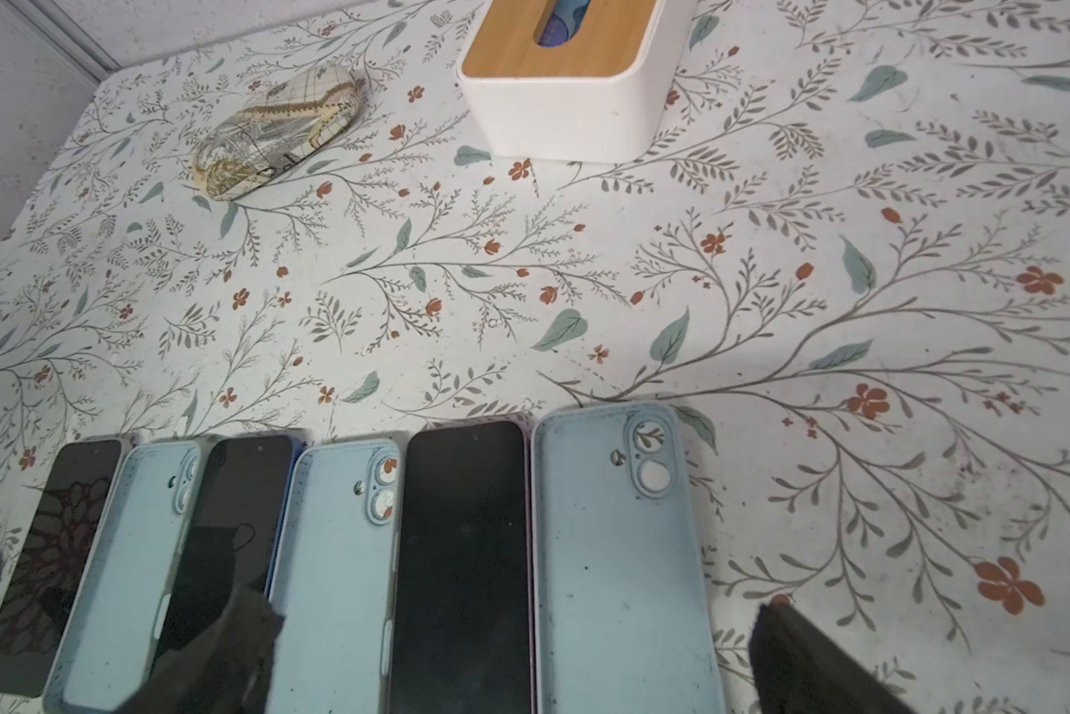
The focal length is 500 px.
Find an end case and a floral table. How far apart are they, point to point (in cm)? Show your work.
End case: pixel (631, 594), depth ~ 22.2 cm
Floral table: pixel (889, 301), depth ~ 23.8 cm
Offset in the image plane ~ 17.8 cm
Depth offset = 23.8 - 22.2 = 1.6 cm
Distance = sqrt(offset in the image plane**2 + depth offset**2) = sqrt(17.8**2 + 1.6**2) = 17.9 cm
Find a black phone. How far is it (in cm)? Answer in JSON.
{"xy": [465, 594], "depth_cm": 23.8}
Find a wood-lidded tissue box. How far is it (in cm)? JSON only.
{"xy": [581, 94], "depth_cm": 28.3}
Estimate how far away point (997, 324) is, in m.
0.22
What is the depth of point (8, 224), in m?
0.61
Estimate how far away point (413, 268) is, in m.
0.34
